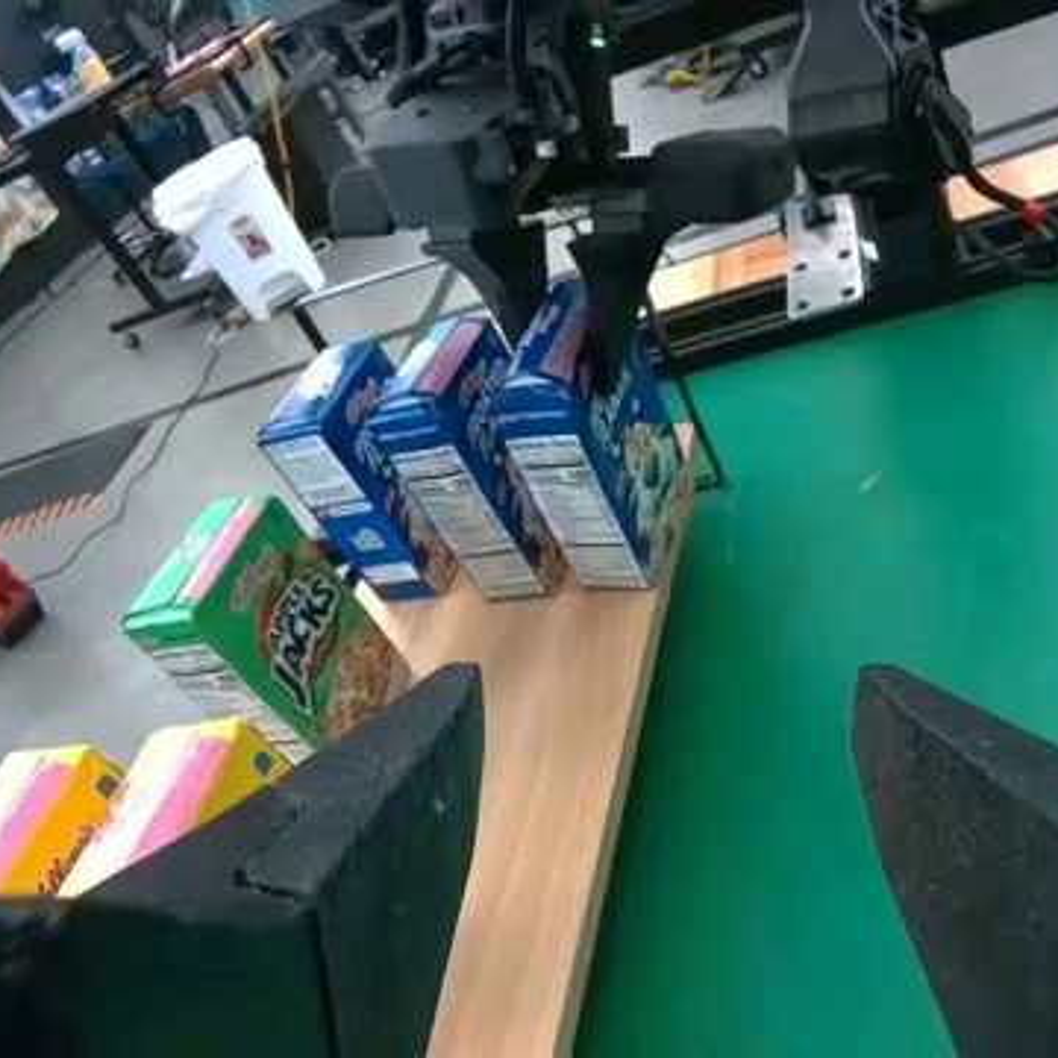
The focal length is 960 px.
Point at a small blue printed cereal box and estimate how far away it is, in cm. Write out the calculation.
Pixel: (592, 445)
Edges: (542, 307), (643, 586)
Apparent size = √((643 − 542)² + (586 − 307)²) = 297 px
Actual size ≈ 13.6 cm
Depth = focal length × actual size ÷ apparent size = 960 × 13.6 ÷ 297 = 44.0 cm
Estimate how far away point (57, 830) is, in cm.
30.7
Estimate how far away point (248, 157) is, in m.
3.506
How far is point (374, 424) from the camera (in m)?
0.429
